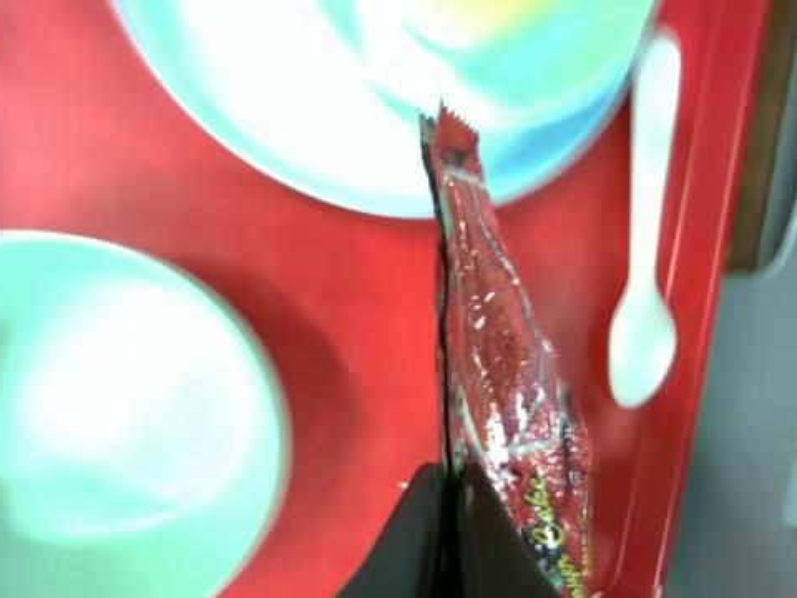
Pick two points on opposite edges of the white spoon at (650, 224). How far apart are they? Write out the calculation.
Physical size ≈ 15.6 cm
Endpoints: (638, 405), (663, 33)
Apparent size = √((663 − 638)² + (405 − 33)²) = 373 px
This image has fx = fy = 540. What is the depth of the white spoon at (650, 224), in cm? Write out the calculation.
Depth = focal length × physical size / apparent size = 540 × 15.6 / 373 = 22.6 cm
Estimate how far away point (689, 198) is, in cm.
23.6
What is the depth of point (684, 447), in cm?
23.6
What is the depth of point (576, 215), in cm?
22.4
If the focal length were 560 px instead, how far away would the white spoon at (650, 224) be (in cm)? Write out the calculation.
Depth = focal length × physical size / apparent size = 560 × 15.6 / 373 = 23.4 cm
